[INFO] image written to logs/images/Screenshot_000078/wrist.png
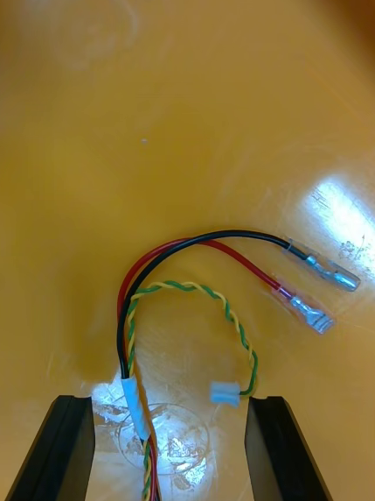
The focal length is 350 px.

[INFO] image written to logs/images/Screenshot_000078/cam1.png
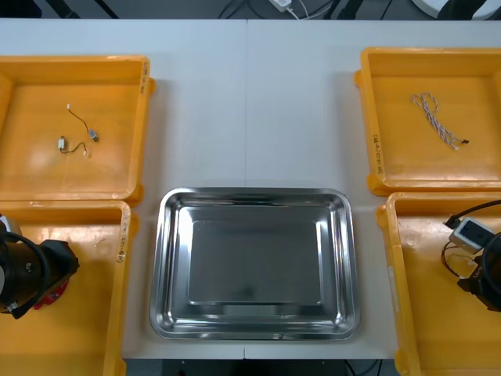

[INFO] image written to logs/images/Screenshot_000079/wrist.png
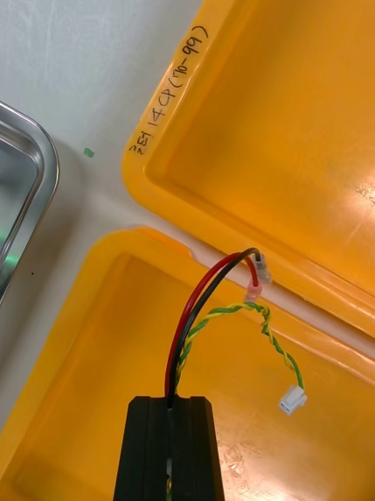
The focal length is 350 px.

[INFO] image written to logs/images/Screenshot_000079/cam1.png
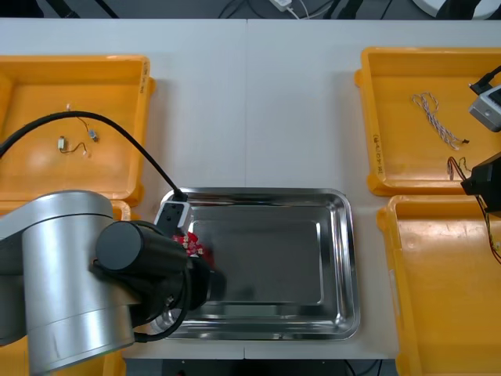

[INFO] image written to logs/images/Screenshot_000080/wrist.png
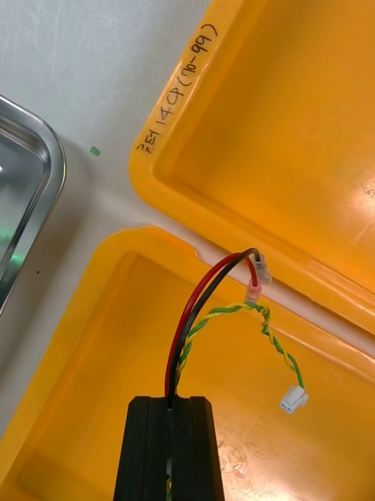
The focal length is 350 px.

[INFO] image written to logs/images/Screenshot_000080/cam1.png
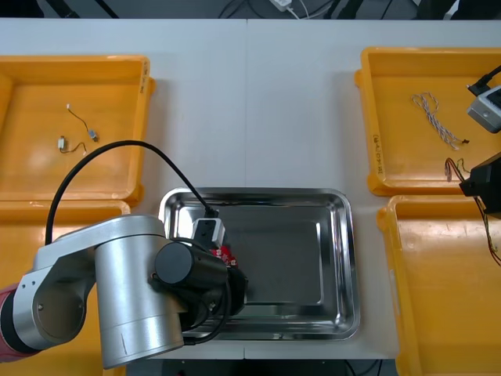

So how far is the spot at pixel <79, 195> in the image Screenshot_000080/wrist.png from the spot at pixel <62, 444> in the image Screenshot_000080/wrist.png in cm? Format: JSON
{"result_cm": 22.8}
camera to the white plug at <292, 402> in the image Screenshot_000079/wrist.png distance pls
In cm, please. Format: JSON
{"result_cm": 29.3}
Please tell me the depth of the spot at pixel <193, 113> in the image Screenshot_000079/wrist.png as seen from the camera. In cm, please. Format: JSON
{"result_cm": 25.3}
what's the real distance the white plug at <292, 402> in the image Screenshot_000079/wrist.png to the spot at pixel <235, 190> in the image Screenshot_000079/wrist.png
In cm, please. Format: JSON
{"result_cm": 18.1}
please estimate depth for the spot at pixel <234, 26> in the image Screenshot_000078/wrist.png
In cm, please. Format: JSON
{"result_cm": 8.3}
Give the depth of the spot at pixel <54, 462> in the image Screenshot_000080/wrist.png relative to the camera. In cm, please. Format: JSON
{"result_cm": 32.0}
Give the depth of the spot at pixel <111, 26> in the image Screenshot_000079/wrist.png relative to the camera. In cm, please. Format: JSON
{"result_cm": 24.6}
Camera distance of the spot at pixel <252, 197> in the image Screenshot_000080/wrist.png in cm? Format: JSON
{"result_cm": 26.3}
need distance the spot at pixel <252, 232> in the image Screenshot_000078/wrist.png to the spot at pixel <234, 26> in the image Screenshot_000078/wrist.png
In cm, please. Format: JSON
{"result_cm": 5.3}
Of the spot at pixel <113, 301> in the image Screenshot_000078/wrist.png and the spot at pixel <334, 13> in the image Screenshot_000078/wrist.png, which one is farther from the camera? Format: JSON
{"result": "spot at pixel <113, 301> in the image Screenshot_000078/wrist.png"}
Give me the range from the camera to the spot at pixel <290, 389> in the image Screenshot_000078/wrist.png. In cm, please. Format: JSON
{"result_cm": 11.8}
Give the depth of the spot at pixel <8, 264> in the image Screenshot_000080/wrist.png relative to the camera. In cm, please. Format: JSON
{"result_cm": 26.1}
